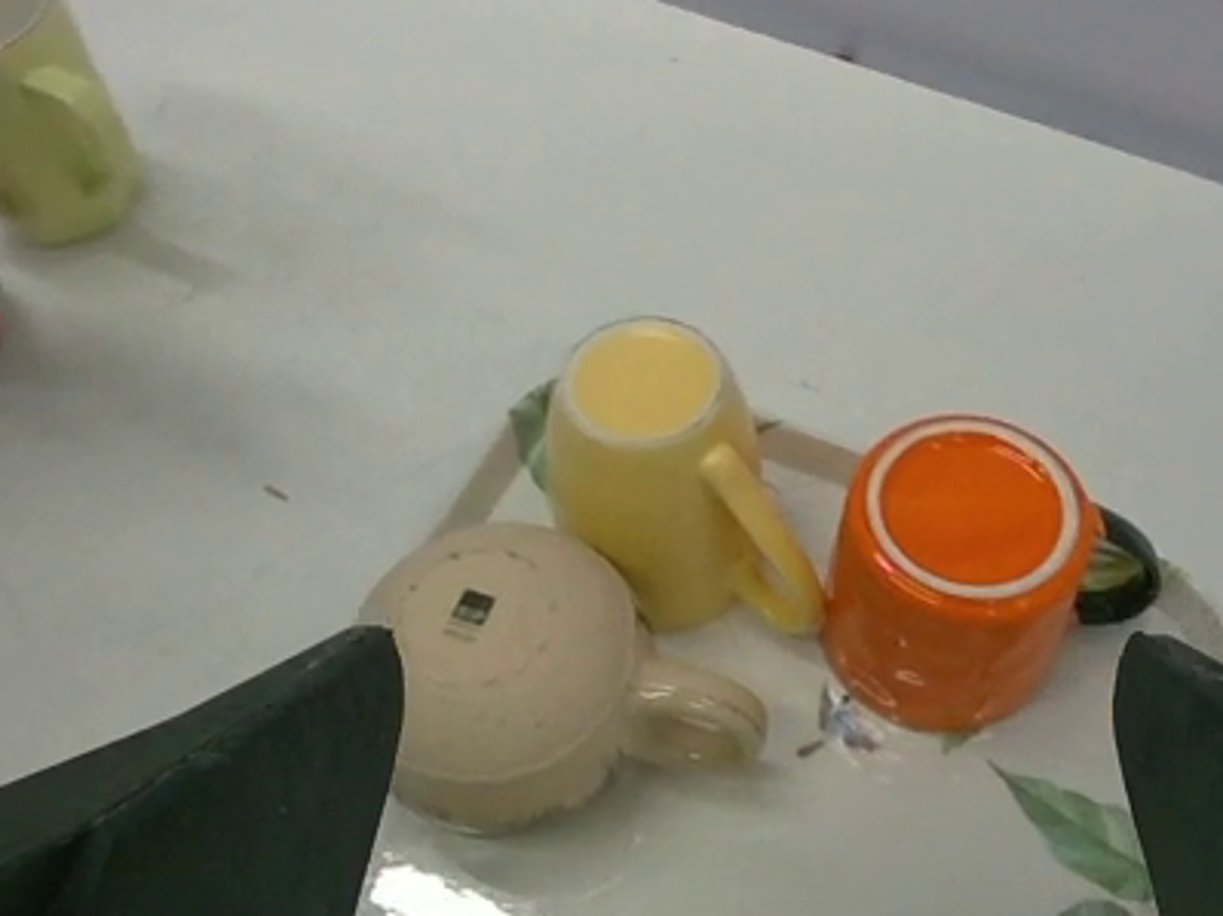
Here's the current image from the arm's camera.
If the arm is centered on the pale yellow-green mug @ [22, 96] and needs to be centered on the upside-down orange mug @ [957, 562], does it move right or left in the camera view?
right
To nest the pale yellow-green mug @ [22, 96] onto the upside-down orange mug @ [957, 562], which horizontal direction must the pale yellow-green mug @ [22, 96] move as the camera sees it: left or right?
right
